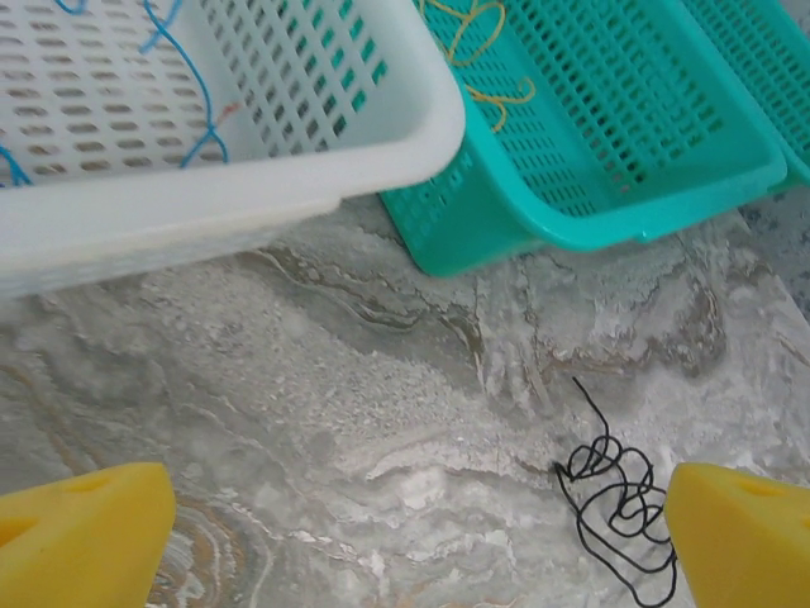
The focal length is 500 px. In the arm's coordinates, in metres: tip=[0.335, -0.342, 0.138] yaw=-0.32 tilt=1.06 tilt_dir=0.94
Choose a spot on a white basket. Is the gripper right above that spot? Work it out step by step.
White basket: at (344, 88)
Spot straight below the gripper: (269, 543)
Gap right in the picture ≈ -0.013 m, ignoring height (the point only appears right of the landing spot because of the viewpoint)
Gap up in the picture ≈ 0.154 m
Picture right, in the arm's axes = (cos(yaw), sin(yaw)) = (cos(-0.32), sin(-0.32)) = (0.949, -0.315)
Picture up, in the arm's axes = (-sin(yaw), cos(yaw)) = (0.315, 0.949)
Move = gap right · picture right + gap up · picture up = -0.013 · (0.949, -0.315) + 0.154 · (0.315, 0.949) = (0.036, 0.150) m
New position = tip + move = (0.335, -0.342) + (0.036, 0.150) = (0.371, -0.192) m
Length of the move = √(0.036² + 0.150²) = 0.154 m
Lined up (within 0.02 m)? 0.154 ≥ 0.02, so no
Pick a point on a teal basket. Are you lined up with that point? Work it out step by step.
Teal basket: at (639, 139)
Spot straight below the gripper: (269, 543)
Gap right in the picture ≈ 0.215 m
Gap up in the picture ≈ 0.269 m
Picture right, in the arm's axes = (cos(yaw), sin(yaw)) = (cos(-0.32), sin(-0.32)) = (0.949, -0.315)
Picture up, in the arm's axes = (-sin(yaw), cos(yaw)) = (0.315, 0.949)
Move = gap right · picture right + gap up · picture up = 0.215 · (0.949, -0.315) + 0.269 · (0.315, 0.949) = (0.289, 0.188) m
New position = tip + move = (0.335, -0.342) + (0.289, 0.188) = (0.624, -0.154) m
Length of the move = √(0.289² + 0.188²) = 0.345 m
Lined up (within 0.02 m)? 0.345 ≥ 0.02, so no
